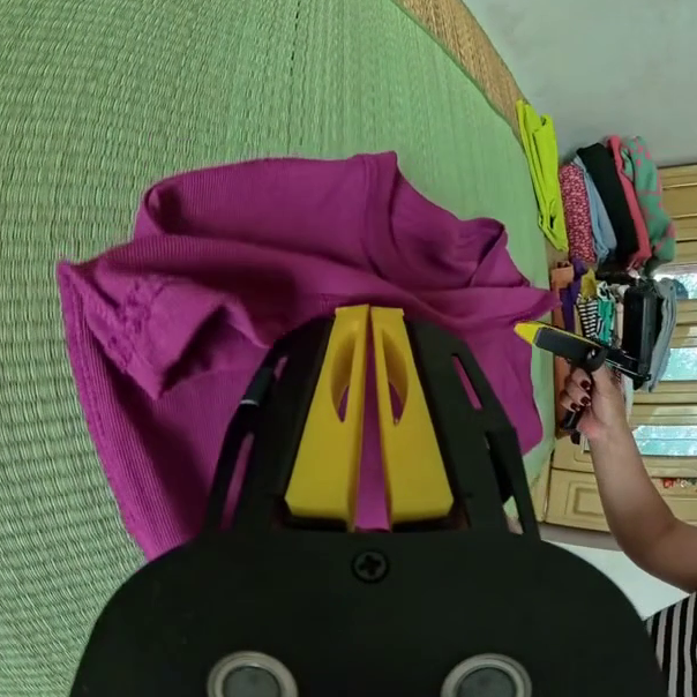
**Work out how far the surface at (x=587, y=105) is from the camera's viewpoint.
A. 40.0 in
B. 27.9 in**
B

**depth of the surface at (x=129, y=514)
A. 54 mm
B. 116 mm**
B

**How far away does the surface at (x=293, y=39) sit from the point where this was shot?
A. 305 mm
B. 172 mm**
B

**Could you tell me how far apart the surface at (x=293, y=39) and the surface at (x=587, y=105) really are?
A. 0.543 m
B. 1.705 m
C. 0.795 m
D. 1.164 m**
D

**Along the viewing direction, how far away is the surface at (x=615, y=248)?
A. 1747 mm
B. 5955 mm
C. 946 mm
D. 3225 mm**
C

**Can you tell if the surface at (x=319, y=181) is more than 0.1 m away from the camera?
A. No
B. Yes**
B

